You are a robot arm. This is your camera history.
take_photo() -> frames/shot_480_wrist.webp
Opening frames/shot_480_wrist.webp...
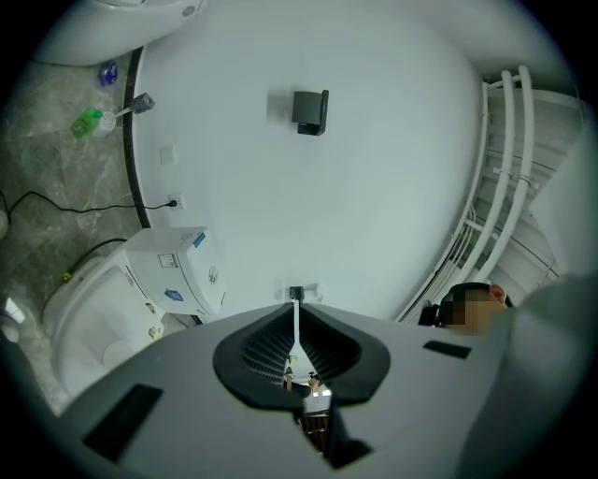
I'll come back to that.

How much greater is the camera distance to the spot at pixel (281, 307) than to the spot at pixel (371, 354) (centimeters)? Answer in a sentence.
The depth of the spot at pixel (281, 307) exceeds that of the spot at pixel (371, 354) by 5.1 cm.
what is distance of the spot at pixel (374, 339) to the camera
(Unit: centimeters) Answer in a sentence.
The range from the camera to the spot at pixel (374, 339) is 5.4 cm.
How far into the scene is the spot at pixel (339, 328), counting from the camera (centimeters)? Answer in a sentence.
The spot at pixel (339, 328) has a depth from the camera of 6.7 cm.
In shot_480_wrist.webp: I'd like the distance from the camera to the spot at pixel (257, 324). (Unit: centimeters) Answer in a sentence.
Seen from the camera, the spot at pixel (257, 324) lies at a depth of 7.2 cm.
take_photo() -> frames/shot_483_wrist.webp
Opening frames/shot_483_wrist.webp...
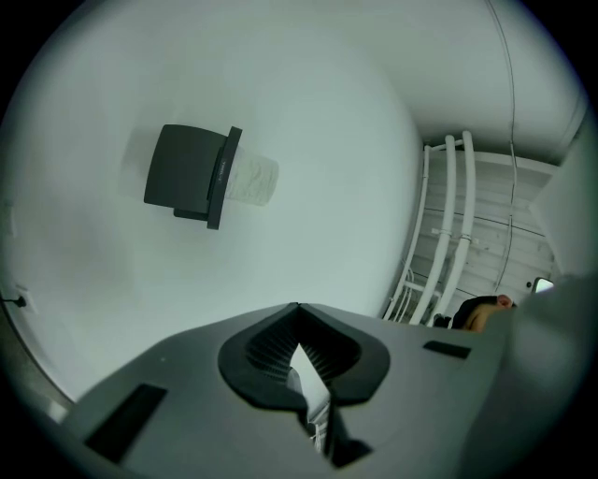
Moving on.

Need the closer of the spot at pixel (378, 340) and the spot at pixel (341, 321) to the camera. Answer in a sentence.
The spot at pixel (378, 340) and the spot at pixel (341, 321) differ in depth, and the closer of them is the spot at pixel (378, 340).
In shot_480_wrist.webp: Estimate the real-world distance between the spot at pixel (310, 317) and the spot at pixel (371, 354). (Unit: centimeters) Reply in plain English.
Straight-line distance, the spot at pixel (310, 317) to the spot at pixel (371, 354): 5.1 cm.
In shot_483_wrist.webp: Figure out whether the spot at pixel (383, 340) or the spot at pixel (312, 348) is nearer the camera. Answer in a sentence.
Of the spot at pixel (312, 348) and the spot at pixel (383, 340), the shallower in depth is the spot at pixel (383, 340).
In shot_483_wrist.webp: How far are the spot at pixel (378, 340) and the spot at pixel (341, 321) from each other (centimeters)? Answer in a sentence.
The spot at pixel (378, 340) and the spot at pixel (341, 321) sit about 2.5 cm from each other.
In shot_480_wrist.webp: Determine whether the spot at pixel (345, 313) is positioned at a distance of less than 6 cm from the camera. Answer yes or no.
No
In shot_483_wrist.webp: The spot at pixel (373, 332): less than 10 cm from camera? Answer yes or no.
Yes
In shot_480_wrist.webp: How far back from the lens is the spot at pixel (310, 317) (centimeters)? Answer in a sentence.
The spot at pixel (310, 317) has a depth from the camera of 9.0 cm.
